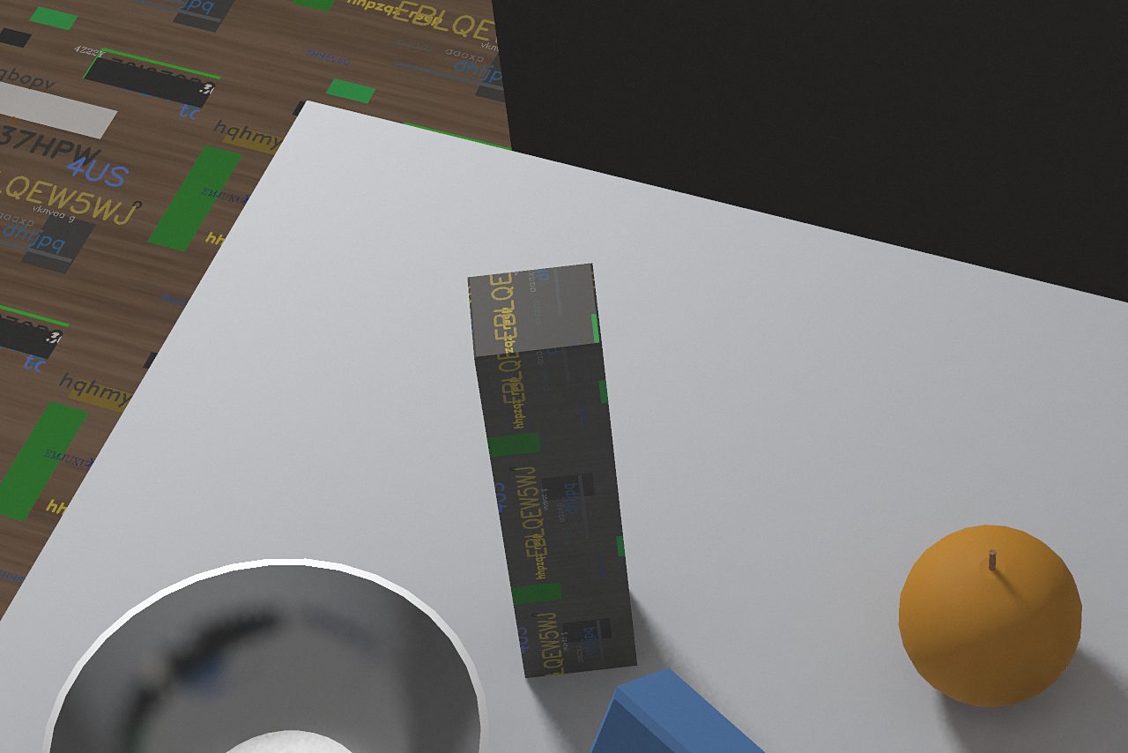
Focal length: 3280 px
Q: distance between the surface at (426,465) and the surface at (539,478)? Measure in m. Measured in 3D, the distance from the surface at (426,465) to the surface at (539,478) is 0.17 metres.
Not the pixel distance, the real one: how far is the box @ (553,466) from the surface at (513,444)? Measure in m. The surface at (513,444) lies at a distance from the box @ (553,466) of about 0.02 metres.
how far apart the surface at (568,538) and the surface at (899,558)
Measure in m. Measured point to point, the surface at (568,538) and the surface at (899,558) are 0.16 metres apart.
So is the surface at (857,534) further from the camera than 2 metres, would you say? No
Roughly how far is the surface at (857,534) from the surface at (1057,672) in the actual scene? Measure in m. The distance of the surface at (857,534) from the surface at (1057,672) is about 0.12 metres.
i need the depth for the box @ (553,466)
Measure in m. Measured from the camera, the box @ (553,466) is 1.16 metres away.
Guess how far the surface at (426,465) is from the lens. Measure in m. The camera sees the surface at (426,465) at a depth of 1.34 metres.
